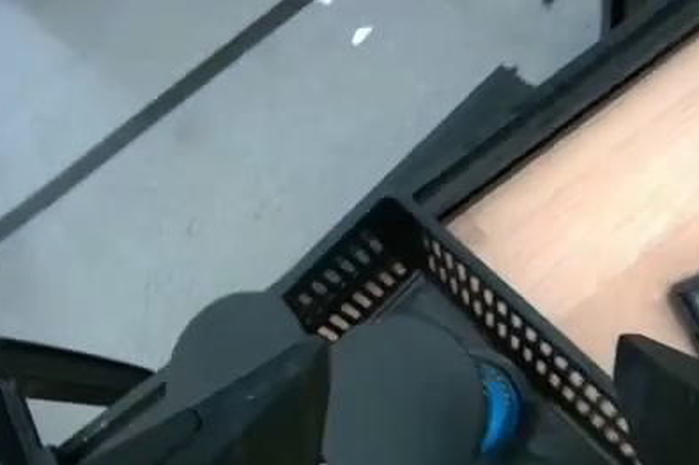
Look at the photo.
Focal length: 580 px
The off-center distance of the black tray at (395, 267) from the gripper centerline is 0.8 inches to the left.
